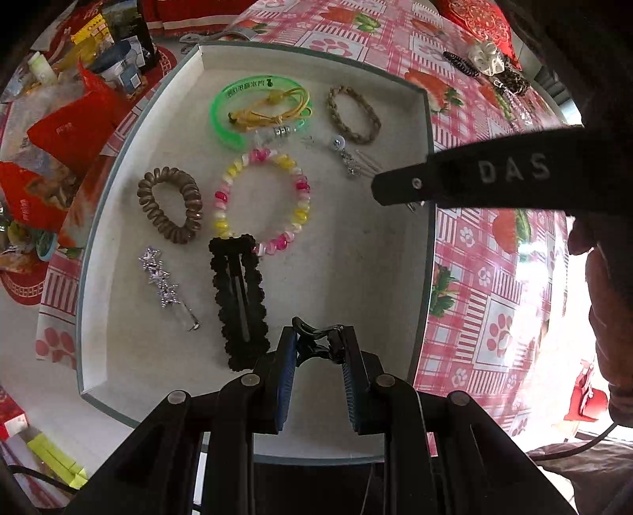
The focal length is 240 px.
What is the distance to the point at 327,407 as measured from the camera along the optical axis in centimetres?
14.7

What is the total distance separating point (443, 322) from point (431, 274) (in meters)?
0.065

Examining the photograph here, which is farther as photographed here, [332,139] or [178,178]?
[332,139]

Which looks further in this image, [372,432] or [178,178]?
[178,178]

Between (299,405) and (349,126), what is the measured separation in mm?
208

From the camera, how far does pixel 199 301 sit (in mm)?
137

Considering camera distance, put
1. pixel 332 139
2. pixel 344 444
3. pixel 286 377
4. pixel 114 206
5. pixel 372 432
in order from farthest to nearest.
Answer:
pixel 332 139 → pixel 344 444 → pixel 114 206 → pixel 286 377 → pixel 372 432

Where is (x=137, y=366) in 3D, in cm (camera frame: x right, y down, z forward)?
(-12.5, 6.6, 12.4)

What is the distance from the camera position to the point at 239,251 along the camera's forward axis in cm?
13.3

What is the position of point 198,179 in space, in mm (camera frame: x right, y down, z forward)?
(-82, -62, 143)

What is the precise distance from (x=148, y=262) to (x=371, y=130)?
19.2cm

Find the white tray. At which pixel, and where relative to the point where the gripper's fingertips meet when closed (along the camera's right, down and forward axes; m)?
(369, 257), offset (0.034, -0.044, 0.032)

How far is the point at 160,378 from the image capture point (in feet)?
0.415

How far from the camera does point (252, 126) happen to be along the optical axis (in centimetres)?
14.4

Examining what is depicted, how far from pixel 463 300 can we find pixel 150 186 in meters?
0.251

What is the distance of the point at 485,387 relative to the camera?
0.182 m

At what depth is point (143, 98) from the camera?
5.38 inches

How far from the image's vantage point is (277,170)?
15.3 cm
